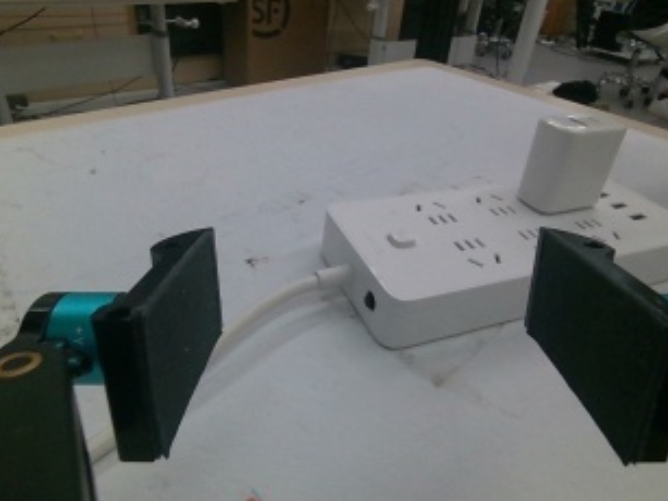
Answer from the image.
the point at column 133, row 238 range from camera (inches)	10.6
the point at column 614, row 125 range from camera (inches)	10.4
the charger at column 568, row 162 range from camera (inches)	10.2
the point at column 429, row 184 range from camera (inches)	14.3
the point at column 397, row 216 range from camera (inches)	10.2
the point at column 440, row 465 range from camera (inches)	6.7
